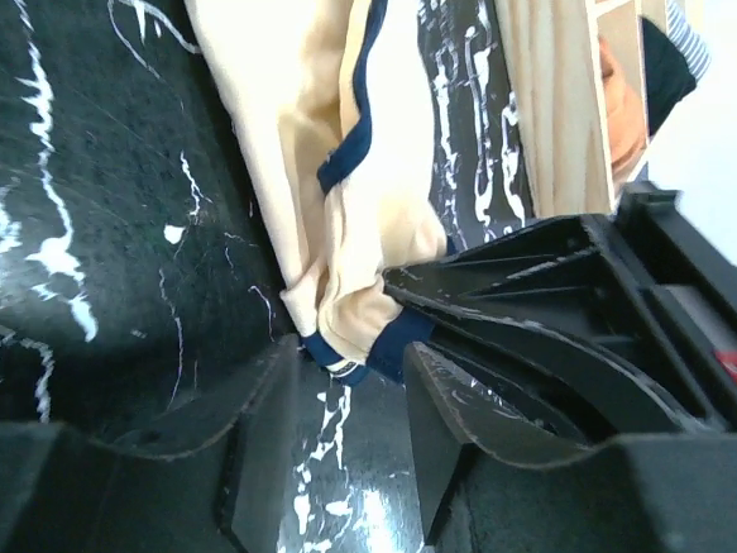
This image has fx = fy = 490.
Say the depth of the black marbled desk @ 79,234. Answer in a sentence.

Seen from the camera, the black marbled desk @ 79,234 lies at a depth of 12.0 cm.

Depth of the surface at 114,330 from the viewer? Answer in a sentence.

The surface at 114,330 sits 12.7 cm from the camera.

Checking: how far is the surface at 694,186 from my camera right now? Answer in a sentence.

Looking through the camera, the surface at 694,186 is about 63.6 cm away.

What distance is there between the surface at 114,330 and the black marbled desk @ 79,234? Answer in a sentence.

The vector from the surface at 114,330 to the black marbled desk @ 79,234 has a length of 2.6 cm.

